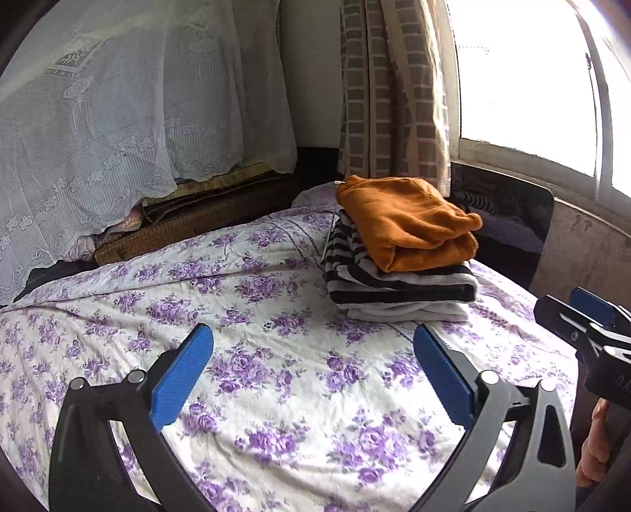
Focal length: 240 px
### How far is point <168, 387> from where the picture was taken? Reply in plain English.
Estimated at 6.7 cm.

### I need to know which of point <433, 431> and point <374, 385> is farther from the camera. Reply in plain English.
point <374, 385>

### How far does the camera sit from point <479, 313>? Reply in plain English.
Its depth is about 29.4 cm.

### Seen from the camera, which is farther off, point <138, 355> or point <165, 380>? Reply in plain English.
Point <138, 355> is more distant.

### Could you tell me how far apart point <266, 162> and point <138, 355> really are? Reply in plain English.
Somewhere around 67.1 cm.

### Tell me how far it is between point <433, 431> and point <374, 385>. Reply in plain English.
That's roughly 8.1 cm.

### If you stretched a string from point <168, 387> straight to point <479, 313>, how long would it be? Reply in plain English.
Roughly 38.1 cm in a straight line.

